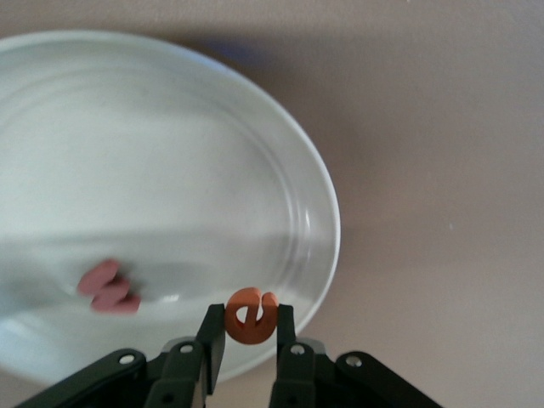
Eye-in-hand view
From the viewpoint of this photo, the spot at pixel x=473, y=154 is 18.2 cm away.
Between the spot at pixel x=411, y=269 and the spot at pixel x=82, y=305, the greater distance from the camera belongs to the spot at pixel x=411, y=269.
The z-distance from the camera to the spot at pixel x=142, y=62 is 12.6 cm.
